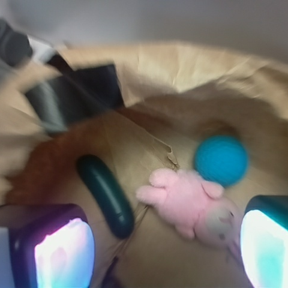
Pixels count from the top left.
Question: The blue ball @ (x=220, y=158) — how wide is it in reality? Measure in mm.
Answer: 39 mm.

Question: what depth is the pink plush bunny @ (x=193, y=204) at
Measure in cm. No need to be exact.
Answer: 14 cm.

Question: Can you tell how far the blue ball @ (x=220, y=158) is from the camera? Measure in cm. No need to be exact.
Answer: 14 cm.

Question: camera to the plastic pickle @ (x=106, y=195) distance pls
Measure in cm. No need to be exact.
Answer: 15 cm.

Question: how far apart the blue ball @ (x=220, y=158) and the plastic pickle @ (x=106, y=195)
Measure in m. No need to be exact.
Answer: 0.09 m.

